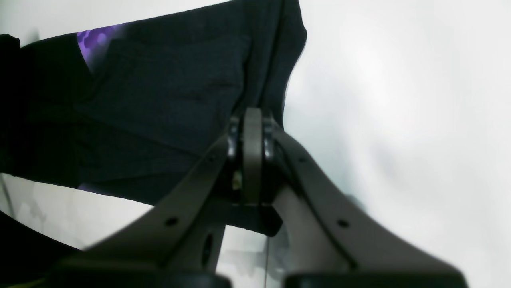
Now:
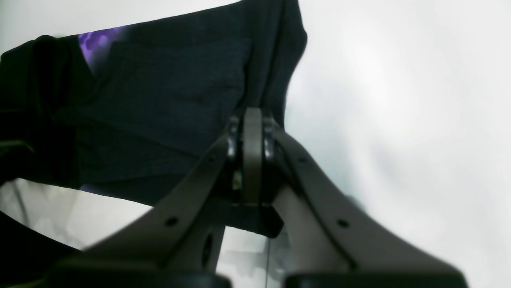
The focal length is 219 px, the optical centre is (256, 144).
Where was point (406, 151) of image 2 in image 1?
[406, 150]
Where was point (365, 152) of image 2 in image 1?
[365, 151]
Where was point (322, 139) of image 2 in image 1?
[321, 137]
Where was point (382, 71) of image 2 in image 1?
[382, 69]
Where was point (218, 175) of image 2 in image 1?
on the gripper
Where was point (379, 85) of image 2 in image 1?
[379, 83]
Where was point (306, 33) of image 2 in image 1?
[305, 31]
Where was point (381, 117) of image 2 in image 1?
[381, 115]
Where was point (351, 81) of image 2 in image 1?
[351, 80]
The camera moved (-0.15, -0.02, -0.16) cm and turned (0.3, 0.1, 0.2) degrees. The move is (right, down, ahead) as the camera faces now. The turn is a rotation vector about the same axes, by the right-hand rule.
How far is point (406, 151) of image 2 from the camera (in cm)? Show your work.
Same point in image 1: (406, 150)
Lens distortion: small
Without the rotation = (406, 150) rotated by (-0.3, -0.1, -0.2) degrees = (405, 151)
Parallax in x = 405 − 406 = -1 px, too small to triangulate
Estimated depth ≈ 18.9 cm
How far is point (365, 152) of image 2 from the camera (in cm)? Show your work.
Same point in image 1: (365, 151)
Lens distortion: small
Without the rotation = (365, 151) rotated by (-0.3, -0.1, -0.2) degrees = (365, 152)
Parallax in x = 365 − 365 = 0 px, too small to triangulate
Estimated depth ≈ 19.8 cm
